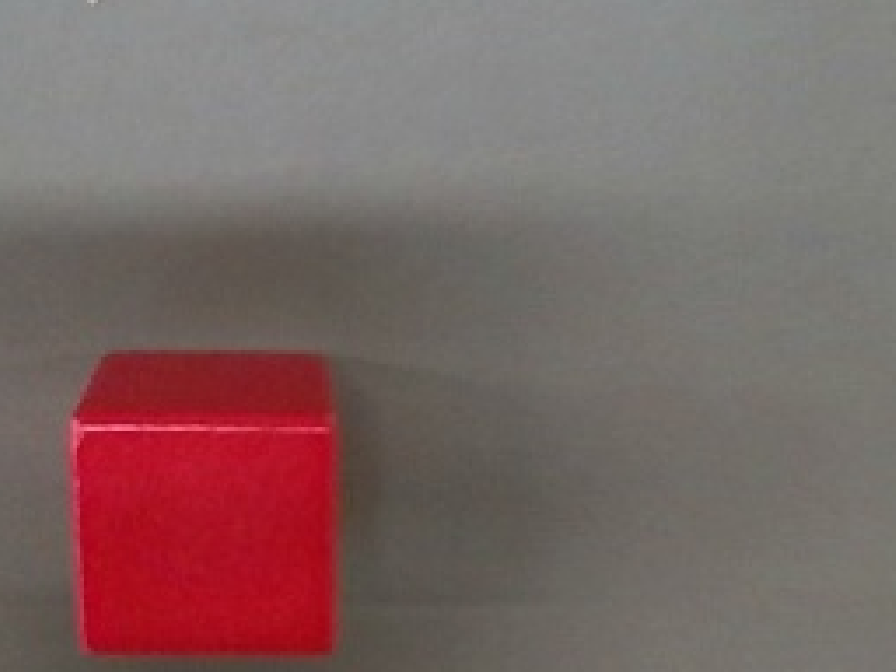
To pick up the red block, how wide is it across? Use a full sentence.
A gripper closing on the red block needs an opening of about 49 mm.
The red block is how far from the camera? Use a full sentence.
In camera coordinates, the red block has a depth of 250 mm.
